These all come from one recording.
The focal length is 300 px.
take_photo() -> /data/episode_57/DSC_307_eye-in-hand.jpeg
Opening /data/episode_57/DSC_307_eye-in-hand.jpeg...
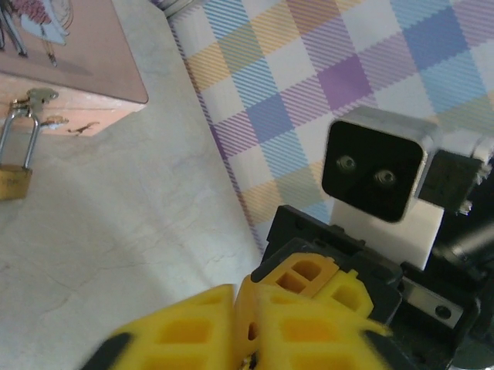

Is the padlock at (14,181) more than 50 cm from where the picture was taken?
No
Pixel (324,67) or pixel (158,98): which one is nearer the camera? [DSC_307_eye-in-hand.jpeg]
Pixel (158,98)
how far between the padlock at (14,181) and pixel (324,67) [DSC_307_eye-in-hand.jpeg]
59.7 cm
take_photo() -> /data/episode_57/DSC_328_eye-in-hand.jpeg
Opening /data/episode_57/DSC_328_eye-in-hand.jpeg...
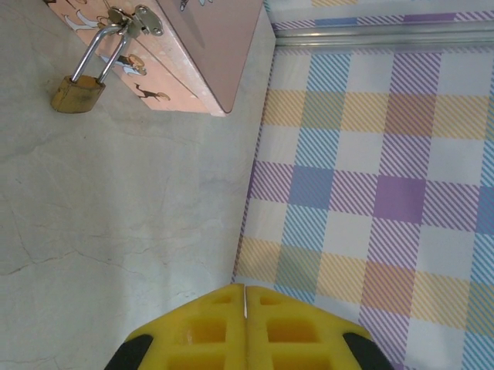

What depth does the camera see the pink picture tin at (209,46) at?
23.6 cm
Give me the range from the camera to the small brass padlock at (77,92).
20.5 cm
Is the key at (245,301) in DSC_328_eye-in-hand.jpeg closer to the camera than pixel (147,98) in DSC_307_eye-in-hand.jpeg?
Yes
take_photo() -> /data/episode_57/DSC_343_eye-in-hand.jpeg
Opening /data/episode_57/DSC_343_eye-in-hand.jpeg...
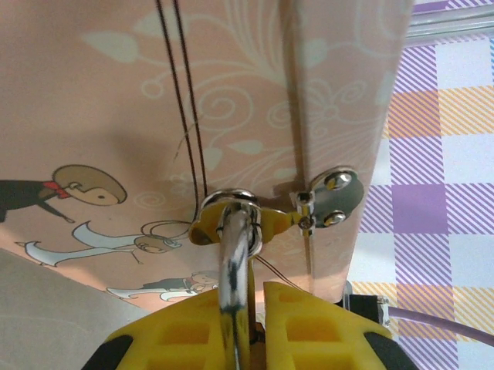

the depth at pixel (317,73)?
4.5 cm
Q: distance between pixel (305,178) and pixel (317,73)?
2.4 cm
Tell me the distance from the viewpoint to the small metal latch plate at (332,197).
6.8 cm
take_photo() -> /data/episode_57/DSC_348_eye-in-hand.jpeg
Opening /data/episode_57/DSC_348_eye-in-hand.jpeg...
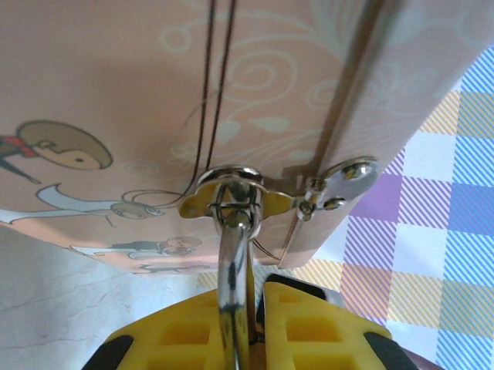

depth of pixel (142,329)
6.5 cm
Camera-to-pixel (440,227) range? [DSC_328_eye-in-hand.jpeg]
57.2 cm
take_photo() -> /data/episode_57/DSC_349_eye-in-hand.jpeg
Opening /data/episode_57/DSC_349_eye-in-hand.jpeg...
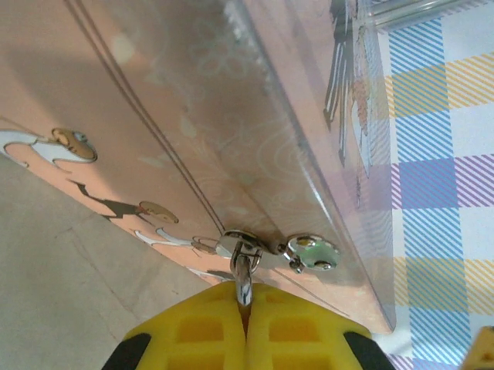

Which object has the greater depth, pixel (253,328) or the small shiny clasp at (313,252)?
The small shiny clasp at (313,252)
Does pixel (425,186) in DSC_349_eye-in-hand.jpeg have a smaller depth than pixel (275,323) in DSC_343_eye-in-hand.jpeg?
No
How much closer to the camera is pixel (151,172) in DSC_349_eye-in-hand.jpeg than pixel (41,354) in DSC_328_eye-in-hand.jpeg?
16.0 cm
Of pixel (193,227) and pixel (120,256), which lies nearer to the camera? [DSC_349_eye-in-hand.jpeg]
Pixel (193,227)
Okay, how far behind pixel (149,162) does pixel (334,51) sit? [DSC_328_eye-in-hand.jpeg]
36.6 cm
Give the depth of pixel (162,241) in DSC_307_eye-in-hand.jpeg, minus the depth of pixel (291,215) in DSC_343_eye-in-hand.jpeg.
32.6 cm
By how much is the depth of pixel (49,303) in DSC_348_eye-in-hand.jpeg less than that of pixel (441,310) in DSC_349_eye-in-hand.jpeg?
36.1 cm
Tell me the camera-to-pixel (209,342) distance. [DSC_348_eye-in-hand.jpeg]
6.0 cm
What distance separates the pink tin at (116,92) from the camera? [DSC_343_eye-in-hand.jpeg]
4.6 cm
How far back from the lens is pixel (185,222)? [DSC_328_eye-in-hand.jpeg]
41.3 cm
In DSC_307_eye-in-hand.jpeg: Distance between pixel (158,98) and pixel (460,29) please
57.1 cm
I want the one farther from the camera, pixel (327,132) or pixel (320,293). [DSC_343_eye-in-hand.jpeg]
Pixel (320,293)
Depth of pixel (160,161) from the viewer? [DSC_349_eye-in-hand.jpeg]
6.6 cm
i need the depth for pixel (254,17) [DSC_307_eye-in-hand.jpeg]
67.8 cm
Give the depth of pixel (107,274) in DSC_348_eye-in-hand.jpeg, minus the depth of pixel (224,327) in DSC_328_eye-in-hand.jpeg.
14.4 cm
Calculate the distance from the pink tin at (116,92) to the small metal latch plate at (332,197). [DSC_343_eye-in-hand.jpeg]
4.8 cm
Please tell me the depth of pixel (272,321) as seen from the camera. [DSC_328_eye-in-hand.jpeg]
7.1 cm
